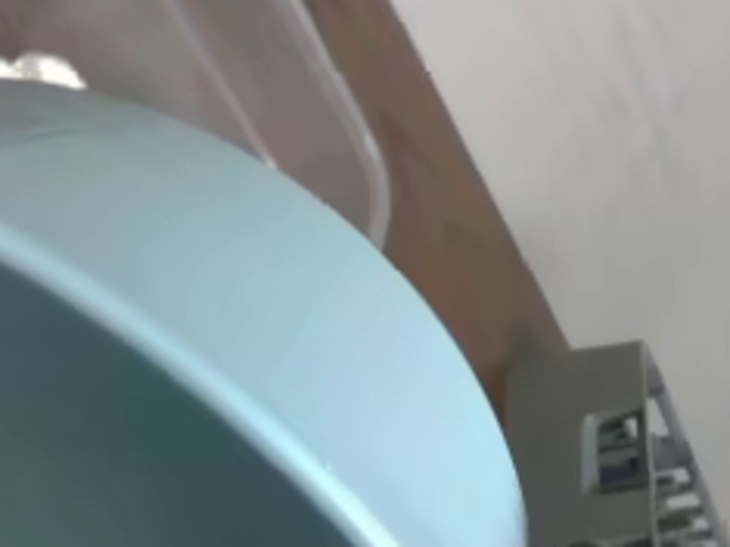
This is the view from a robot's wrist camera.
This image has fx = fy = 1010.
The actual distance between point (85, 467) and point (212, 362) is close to 3 inches.
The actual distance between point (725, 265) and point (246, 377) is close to 32 inches.
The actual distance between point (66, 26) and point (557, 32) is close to 17 inches.
